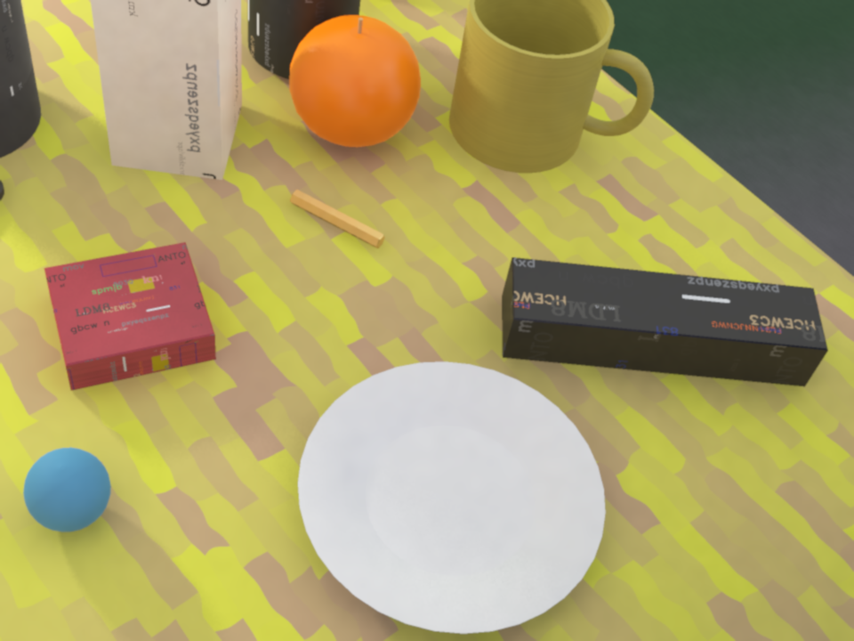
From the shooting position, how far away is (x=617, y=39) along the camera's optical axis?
7.505 feet

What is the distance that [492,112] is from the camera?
724mm

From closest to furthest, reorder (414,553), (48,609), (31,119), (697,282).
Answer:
1. (48,609)
2. (414,553)
3. (697,282)
4. (31,119)

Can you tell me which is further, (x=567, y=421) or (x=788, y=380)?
(x=788, y=380)

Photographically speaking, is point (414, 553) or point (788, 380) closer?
point (414, 553)

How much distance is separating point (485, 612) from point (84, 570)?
7.52 inches

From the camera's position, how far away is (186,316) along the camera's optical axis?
0.622 m

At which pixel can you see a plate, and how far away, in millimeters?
(451, 497), 594 millimeters

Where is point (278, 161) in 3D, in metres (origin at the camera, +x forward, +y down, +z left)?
(0.736, -0.101, 0.094)

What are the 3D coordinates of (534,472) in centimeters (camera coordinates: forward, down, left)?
(60.7, 7.9, -5.6)

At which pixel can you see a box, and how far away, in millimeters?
(661, 322), 641 millimeters

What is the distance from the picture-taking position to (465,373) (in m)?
0.632

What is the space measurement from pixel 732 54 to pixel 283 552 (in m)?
1.966

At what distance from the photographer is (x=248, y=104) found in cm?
76.5

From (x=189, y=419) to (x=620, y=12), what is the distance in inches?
76.07

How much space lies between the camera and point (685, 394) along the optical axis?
0.658 m

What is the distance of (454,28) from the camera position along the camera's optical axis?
841 mm

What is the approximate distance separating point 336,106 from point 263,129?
0.241ft

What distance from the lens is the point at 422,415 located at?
24.41 inches
